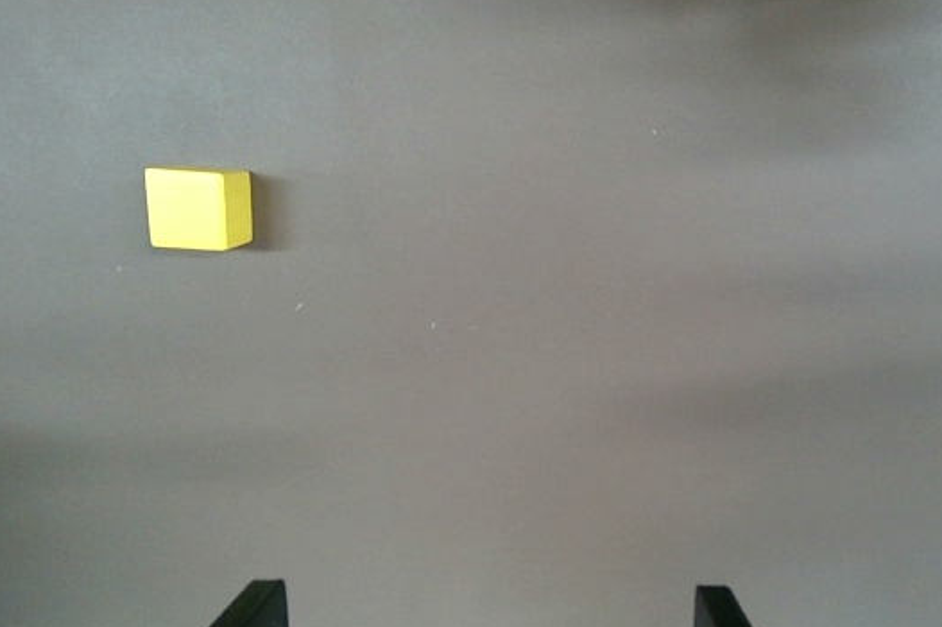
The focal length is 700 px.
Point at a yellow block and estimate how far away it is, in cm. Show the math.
Pixel: (199, 205)
Endpoints: (198, 169), (198, 248)
Apparent span = 248 - 169 = 79 px
True span: about 5.0 cm
Depth = focal length * true span / apparent span = 700 * 5.0 / 79 = 44.3 cm
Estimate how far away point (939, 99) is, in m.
0.48
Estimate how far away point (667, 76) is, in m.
0.47
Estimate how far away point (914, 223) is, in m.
0.51
